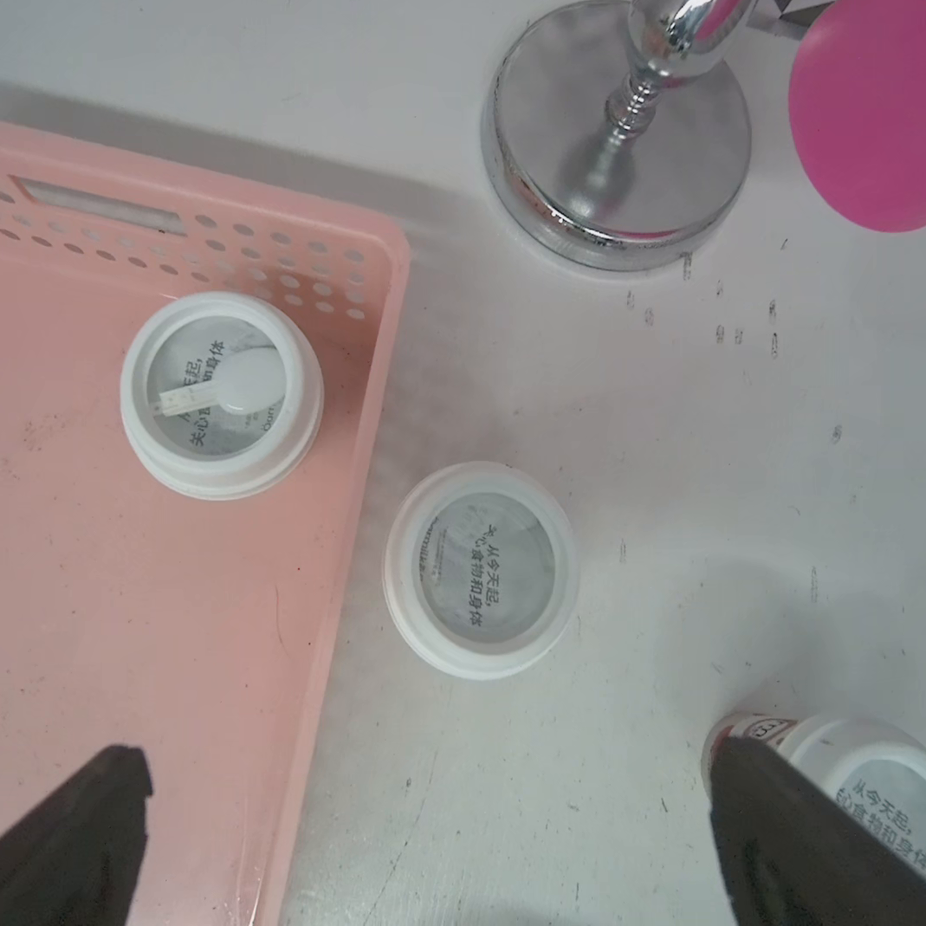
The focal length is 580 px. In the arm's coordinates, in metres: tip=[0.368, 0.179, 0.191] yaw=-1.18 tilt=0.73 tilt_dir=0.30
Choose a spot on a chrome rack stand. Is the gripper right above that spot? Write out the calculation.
Chrome rack stand: pixel (618, 128)
Going straight down, the gripper lands at: (366, 653)
Offset right in the image: about 0.129 m
Offset up in the image: about 0.253 m
Image right, in the arm's axes = (cos(yaw), sin(yaw)) = (cos(-1.18), sin(-1.18)) = (0.381, -0.925)
Image up, in the arm's axes = (-sin(yaw), cos(yaw)) = (0.925, 0.381)
Move = offset right * image right + offset up * image up = 0.129 * (0.381, -0.925) + 0.253 * (0.925, 0.381) = (0.283, -0.023) m
Target = tip + move = (0.368, 0.179) + (0.283, -0.023) = (0.651, 0.156) m
Distance to move = sqrt(0.283^2 + (-0.023)^2) = 0.284 m
Lined up (within 0.02 m)? 0.284 >= 0.02, so no
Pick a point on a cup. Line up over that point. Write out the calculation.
Cup: pixel (481, 573)
Going straight down, the gripper lands at: (366, 653)
Offset right in the image: about 0.037 m
Offset up in the image: about 0.032 m
Image right, in the arm's axes = (cos(yaw), sin(yaw)) = (cos(-1.18), sin(-1.18)) = (0.381, -0.925)
Image up, in the arm's axes = (-sin(yaw), cos(yaw)) = (0.925, 0.381)
Move = offset right * image right + offset up * image up = 0.037 * (0.381, -0.925) + 0.032 * (0.925, 0.381) = (0.044, -0.022) m
Target = tip + move = (0.368, 0.179) + (0.044, -0.022) = (0.412, 0.157) m
Distance to move = sqrt(0.044^2 + (-0.022)^2) = 0.049 m
Lined up before moving (within 0.02 m)? 0.049 >= 0.02, so no
